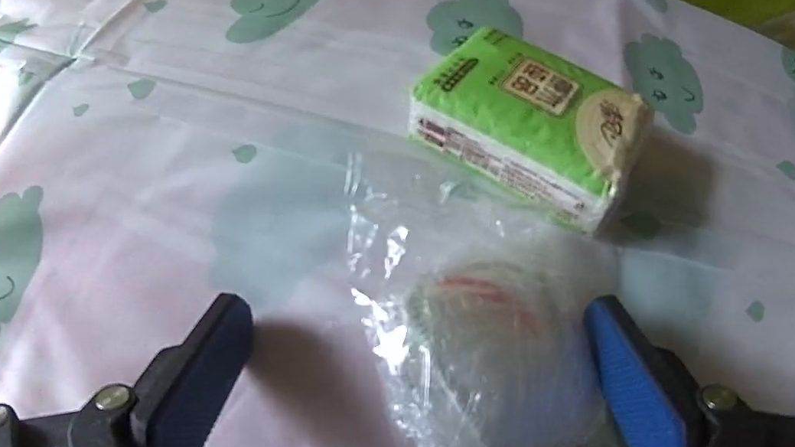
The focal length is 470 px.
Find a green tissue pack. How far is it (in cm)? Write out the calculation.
Pixel: (530, 128)
Edges: (424, 74), (630, 173)
Apparent size = √((630 - 424)² + (173 - 74)²) = 229 px
Real size ≈ 6.8 cm
Depth = focal length × real size / apparent size = 470 × 6.8 / 229 = 14.0 cm
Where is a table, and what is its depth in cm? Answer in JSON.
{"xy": [71, 189], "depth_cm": 13.6}
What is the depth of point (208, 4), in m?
0.21
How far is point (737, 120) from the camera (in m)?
0.18
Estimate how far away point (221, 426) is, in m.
0.10
